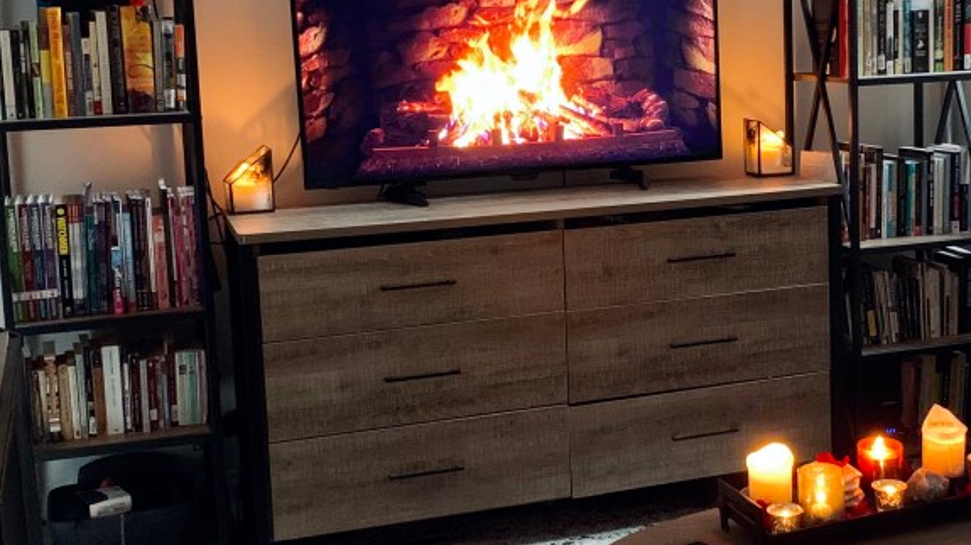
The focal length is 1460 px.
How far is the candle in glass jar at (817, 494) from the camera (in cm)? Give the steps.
Opposite edges: (820, 458), (820, 521)
True size ≈ 10.5 cm
Apparent size = 521 - 458 = 63 px
Depth = focal length · true size / apparent size = 1460 · 10.5 / 63 = 243.3 cm
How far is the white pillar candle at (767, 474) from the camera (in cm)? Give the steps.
Opposite edges: (768, 441), (768, 506)
True size ≈ 11.0 cm
Apparent size = 506 - 441 = 65 px
Depth = focal length · true size / apparent size = 1460 · 11.0 / 65 = 247.1 cm
